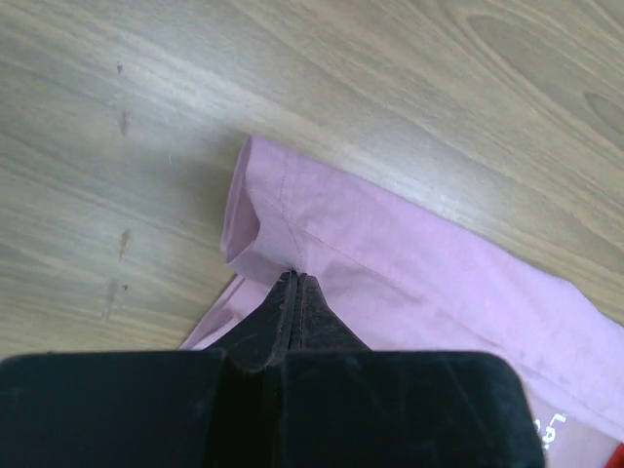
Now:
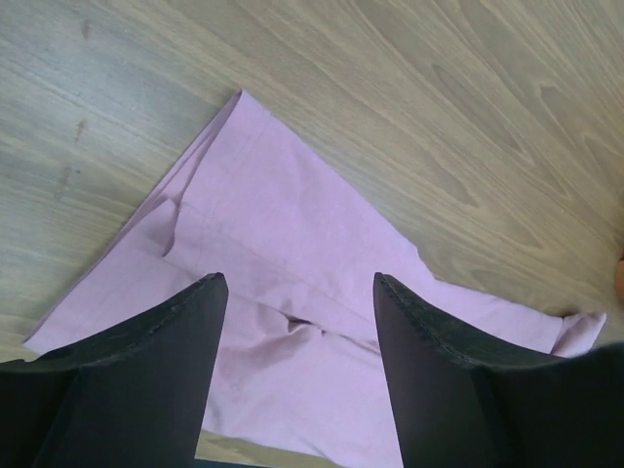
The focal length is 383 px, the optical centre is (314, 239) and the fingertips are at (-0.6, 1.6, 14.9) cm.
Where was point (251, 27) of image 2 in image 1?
[324, 87]
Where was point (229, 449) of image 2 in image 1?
out of view
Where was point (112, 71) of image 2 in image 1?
[156, 169]
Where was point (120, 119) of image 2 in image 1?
[168, 223]
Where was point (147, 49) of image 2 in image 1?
[194, 135]
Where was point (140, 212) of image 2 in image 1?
[202, 326]
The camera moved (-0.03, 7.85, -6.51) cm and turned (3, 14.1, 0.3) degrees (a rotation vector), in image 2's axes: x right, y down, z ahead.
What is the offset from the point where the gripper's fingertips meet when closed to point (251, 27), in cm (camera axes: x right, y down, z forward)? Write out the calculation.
In image 1: (324, 87)
Lens distortion: small
Without the rotation = (324, 87) rotated by (-3, -14.1, -0.3) degrees = (228, 107)
Shift in y = 107 - 27 = 80 px
Pixels from centre = 107 - 239 = -132 px
Depth = (focal length × move down - pixels from centre × move ahead) / shift = (383 × 7.85 - (-132) × (-6.51)) / 80 = (3006.55 - 859.32) / 80 = 2147.23 / 80 = 26.8 cm
Right of the camera = (x - centre x) × depth / focal length = (251 - 314) × 26.8 / 383 = -4.4 cm
Down from the camera = (y - centre y) × depth / focal length = (27 - 239) × 26.8 / 383 = -14.8 cm
From the fingertips = (right, down, depth) - fingertips = (-4.4, -14.8, 26.8) - (-0.6, 1.6, 14.9) = (-3.8, -16.4, 11.9) cm
Between the fingers? no
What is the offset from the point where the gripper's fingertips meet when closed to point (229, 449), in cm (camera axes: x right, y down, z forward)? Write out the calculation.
In image 1: out of view, so can't triangulate
Estimated depth ≈ 31.5 cm
Right of the camera ≈ -7.1 cm
Down from the camera ≈ 17.5 cm
From the fingertips = (right, down, depth) - fingertips = (-7.1, 17.5, 31.5) - (-0.6, 1.6, 14.9) = (-6.5, 15.9, 16.6) cm
Between the fingers? no
